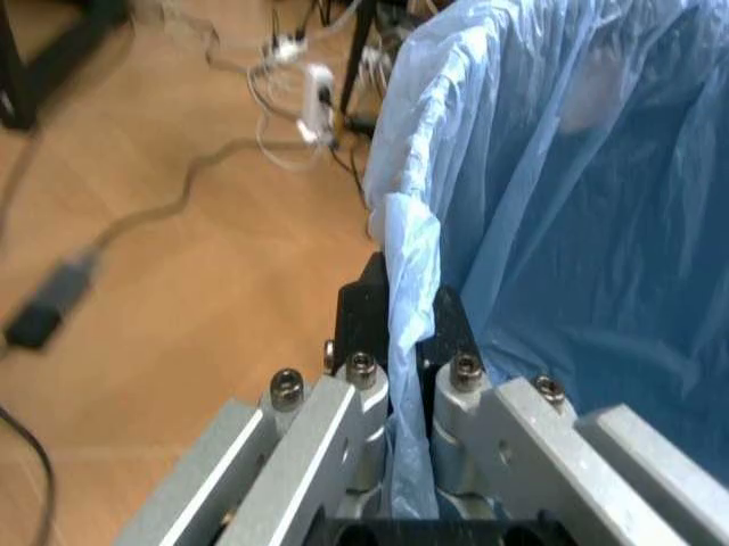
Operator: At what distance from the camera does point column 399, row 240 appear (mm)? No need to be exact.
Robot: 97 mm
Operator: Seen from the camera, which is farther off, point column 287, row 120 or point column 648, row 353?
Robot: Point column 287, row 120
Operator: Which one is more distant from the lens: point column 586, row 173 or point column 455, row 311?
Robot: Point column 586, row 173
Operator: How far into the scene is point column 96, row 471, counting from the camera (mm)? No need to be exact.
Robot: 493 mm
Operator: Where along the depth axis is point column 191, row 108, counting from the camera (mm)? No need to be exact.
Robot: 1114 mm
